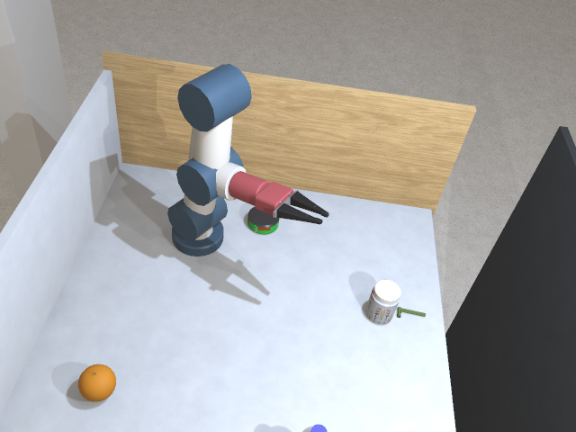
Input: Estimate the camera's range to the jar near (x=382, y=301).
Output: 1.31 metres
Input: Which of these two is further from the camera: pixel (x=449, y=278), pixel (x=417, y=192)?
Output: pixel (x=449, y=278)
Input: Can you tell how far the can near (x=262, y=221) is from the camera?
Output: 1.52 metres
Input: Pixel (x=206, y=103) closer than pixel (x=222, y=228)?
Output: yes
Input: I need to know: is pixel (x=428, y=255) over 3 metres from the camera?
Output: no
